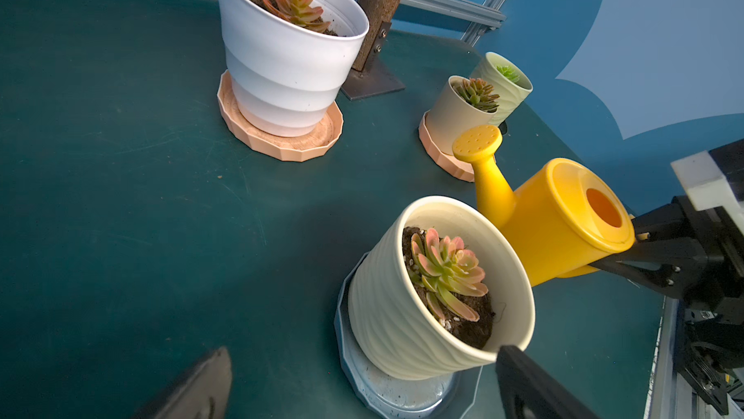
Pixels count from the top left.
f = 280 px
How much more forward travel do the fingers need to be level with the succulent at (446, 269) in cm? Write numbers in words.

Eight centimetres.

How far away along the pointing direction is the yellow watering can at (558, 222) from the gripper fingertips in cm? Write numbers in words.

Thirteen centimetres.

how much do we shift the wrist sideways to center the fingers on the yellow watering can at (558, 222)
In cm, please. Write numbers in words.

Right: sixteen centimetres.

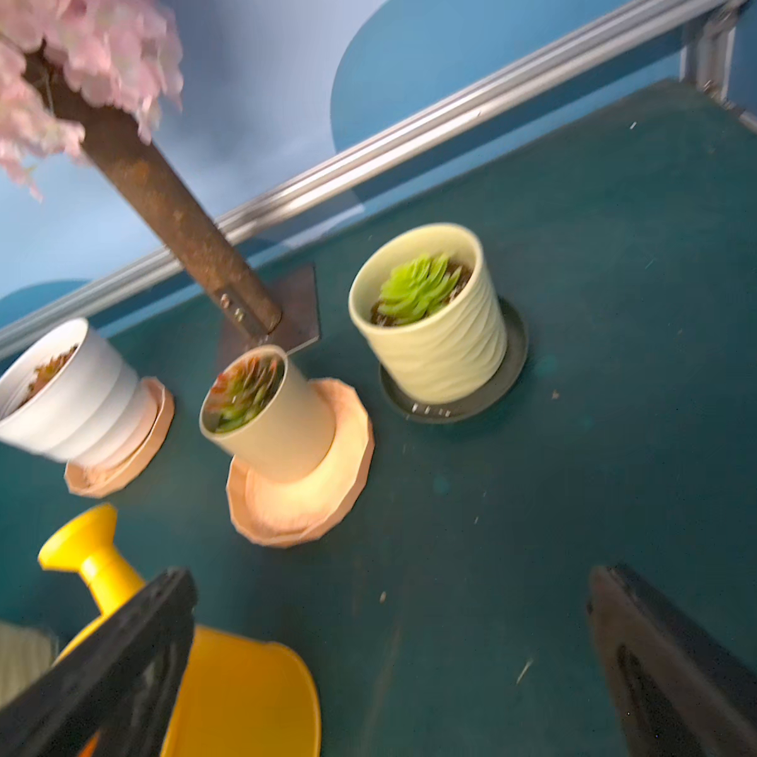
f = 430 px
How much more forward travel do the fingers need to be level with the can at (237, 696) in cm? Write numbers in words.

Six centimetres.

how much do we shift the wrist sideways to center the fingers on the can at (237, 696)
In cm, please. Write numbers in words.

Left: seven centimetres.

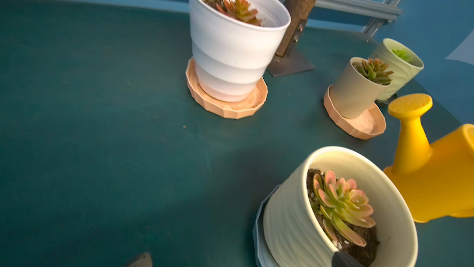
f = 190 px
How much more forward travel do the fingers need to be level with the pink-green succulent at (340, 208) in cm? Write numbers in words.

Six centimetres.

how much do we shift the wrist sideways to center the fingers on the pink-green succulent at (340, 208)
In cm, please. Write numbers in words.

Right: eight centimetres.

